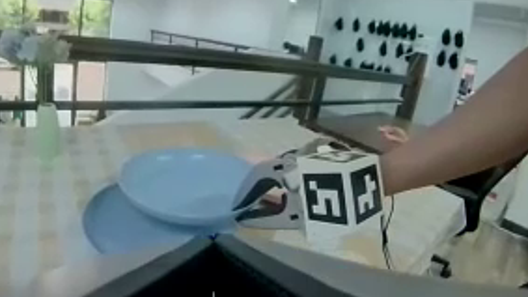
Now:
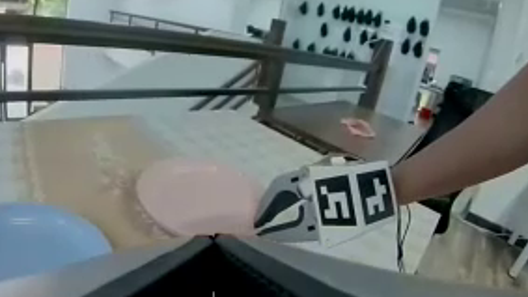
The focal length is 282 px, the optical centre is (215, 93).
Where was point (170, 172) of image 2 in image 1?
[250, 160]
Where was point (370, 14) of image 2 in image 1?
[405, 27]
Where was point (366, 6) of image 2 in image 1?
[401, 20]
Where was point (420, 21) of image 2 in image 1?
[455, 33]
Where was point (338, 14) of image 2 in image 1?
[373, 28]
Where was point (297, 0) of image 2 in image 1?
[332, 17]
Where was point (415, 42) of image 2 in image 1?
[450, 53]
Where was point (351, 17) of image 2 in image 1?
[386, 32]
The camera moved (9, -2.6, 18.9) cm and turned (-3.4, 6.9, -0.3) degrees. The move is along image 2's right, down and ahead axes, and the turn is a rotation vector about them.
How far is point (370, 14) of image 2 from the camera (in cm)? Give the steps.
Same point in image 1: (405, 27)
Lens distortion: too large to triangulate
Depth ~ 383.9 cm
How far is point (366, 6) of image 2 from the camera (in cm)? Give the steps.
Same point in image 1: (401, 20)
Lens distortion: too large to triangulate
Depth ~ 386.0 cm
